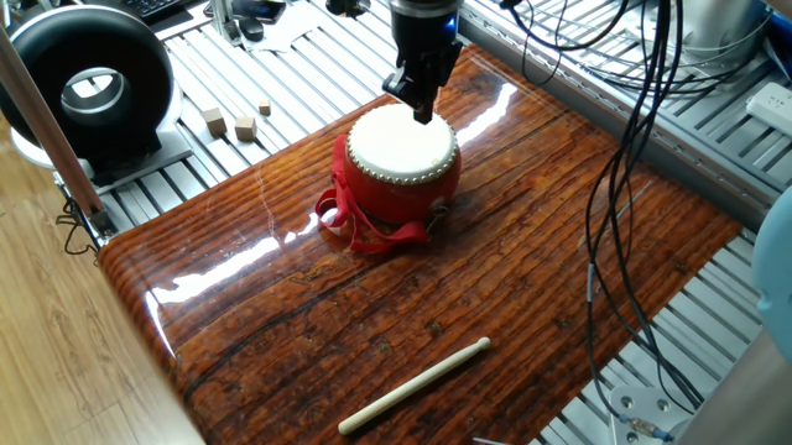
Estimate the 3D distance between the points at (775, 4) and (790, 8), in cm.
1.4
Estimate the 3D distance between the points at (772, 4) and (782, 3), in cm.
1.3
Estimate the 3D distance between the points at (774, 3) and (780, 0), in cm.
0.9
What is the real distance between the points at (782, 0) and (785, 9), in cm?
0.8
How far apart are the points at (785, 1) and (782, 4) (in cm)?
0.5
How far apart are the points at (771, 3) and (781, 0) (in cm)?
1.3
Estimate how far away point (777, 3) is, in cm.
35.8
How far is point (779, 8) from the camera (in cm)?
36.2
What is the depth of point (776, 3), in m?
0.360
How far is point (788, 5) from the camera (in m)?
0.350
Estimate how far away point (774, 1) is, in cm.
36.1
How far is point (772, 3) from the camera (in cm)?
36.4
